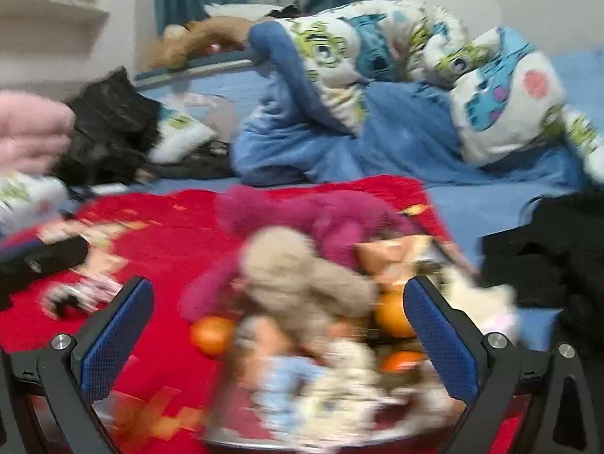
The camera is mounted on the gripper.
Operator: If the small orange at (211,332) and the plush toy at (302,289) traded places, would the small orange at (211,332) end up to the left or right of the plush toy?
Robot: Right.
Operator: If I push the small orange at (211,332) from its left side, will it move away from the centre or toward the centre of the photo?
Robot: Toward the centre.
